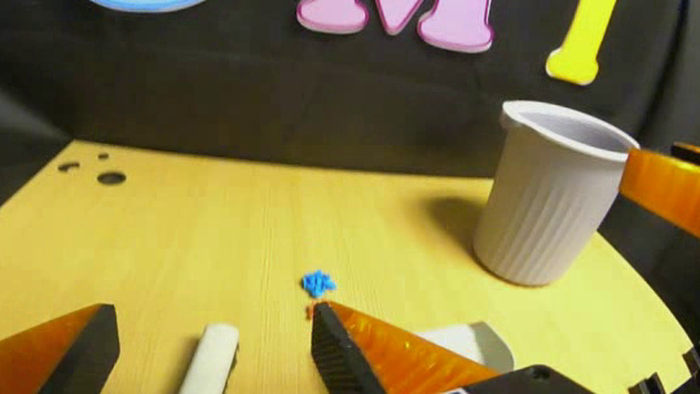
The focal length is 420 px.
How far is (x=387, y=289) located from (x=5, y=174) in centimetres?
81.9

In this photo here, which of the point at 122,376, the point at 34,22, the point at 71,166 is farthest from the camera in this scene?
the point at 71,166

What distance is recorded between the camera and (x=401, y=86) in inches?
29.18

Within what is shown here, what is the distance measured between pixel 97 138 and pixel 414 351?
2.662 feet

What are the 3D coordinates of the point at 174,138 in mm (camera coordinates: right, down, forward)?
(-341, -127, 744)

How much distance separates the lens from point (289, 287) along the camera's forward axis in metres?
0.540

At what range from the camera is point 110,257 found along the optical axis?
499 mm

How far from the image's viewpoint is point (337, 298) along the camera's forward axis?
539 mm

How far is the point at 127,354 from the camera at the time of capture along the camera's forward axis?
37.4 cm

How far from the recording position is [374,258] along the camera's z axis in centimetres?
63.2

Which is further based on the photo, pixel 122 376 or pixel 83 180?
pixel 83 180

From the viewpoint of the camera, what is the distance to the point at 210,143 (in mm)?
765

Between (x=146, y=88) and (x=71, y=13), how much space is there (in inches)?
8.46

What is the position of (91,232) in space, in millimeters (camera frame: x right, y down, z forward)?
(-379, 76, 534)

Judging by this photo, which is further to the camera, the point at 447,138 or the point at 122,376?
the point at 447,138

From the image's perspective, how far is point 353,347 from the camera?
13.1 centimetres

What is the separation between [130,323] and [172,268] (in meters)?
0.120

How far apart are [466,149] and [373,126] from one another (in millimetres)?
222

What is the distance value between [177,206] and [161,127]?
0.656 feet

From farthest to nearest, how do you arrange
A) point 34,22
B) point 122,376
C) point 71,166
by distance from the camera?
point 71,166
point 34,22
point 122,376

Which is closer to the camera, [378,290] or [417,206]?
[378,290]

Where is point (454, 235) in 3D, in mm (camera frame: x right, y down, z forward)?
(190, 81, 727)

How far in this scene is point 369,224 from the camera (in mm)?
716
